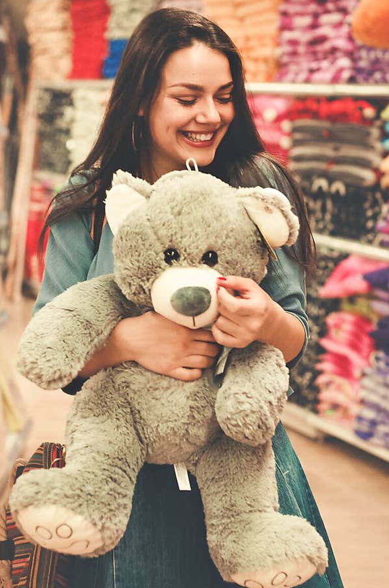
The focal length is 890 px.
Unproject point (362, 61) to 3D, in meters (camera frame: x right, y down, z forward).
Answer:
(0.64, -0.88, 3.45)

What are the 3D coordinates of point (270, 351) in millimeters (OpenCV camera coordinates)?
(97, 73, 1135)

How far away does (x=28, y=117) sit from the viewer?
654 cm

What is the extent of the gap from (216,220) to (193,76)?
313 mm

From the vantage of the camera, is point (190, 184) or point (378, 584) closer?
point (190, 184)

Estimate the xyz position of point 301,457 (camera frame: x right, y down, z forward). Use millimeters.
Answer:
(446, 679, 3668)

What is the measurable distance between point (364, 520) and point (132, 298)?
217 cm

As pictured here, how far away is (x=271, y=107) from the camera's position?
3.97 metres

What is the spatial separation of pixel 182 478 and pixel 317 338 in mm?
2699

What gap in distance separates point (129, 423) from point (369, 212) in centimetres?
256

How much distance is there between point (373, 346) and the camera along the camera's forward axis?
356 cm

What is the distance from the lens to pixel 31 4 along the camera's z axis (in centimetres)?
606

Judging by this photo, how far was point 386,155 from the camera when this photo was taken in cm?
350

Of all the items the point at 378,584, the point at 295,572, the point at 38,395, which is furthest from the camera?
the point at 38,395

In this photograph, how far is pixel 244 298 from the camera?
1106mm

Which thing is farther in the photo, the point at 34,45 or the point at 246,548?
the point at 34,45

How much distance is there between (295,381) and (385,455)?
652 mm

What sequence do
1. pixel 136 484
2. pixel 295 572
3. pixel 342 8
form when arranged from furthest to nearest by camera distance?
pixel 342 8
pixel 136 484
pixel 295 572

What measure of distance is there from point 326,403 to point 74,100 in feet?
9.20

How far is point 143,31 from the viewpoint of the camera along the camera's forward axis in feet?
4.45

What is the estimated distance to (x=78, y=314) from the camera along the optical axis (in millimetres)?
1132

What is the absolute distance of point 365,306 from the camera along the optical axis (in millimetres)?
3599

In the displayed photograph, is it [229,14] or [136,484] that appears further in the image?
[229,14]
